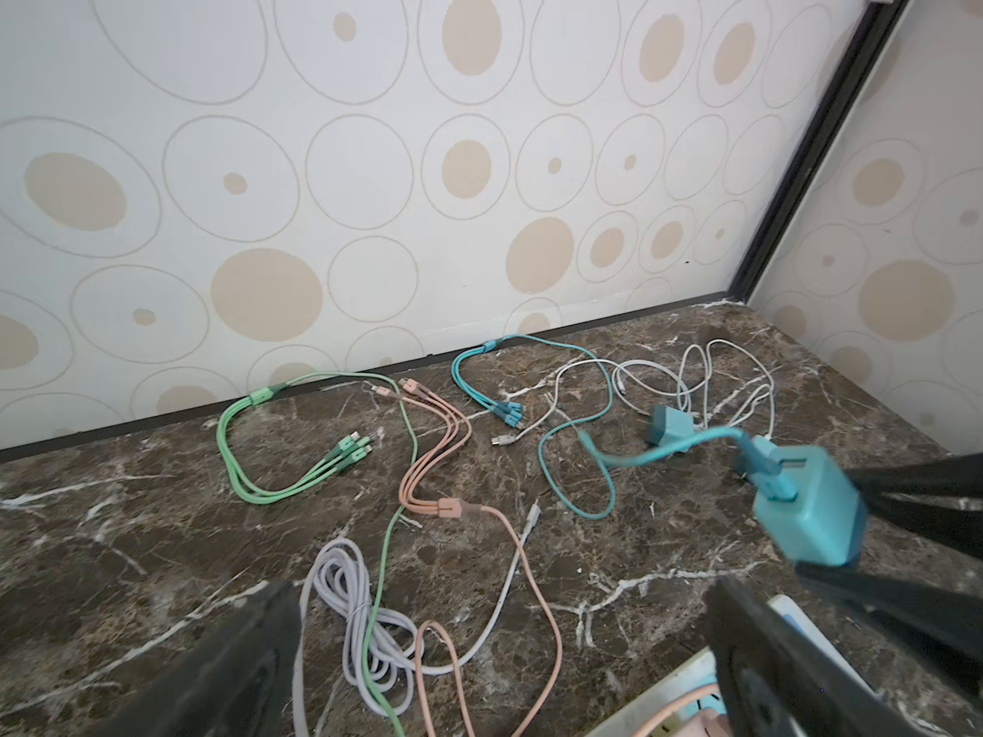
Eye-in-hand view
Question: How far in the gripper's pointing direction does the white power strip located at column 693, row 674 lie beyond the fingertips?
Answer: ~4.1 inches

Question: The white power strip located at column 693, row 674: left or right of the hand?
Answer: right

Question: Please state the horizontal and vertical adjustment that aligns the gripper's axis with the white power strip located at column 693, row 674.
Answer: 5.3 inches to the right / 8.6 inches down

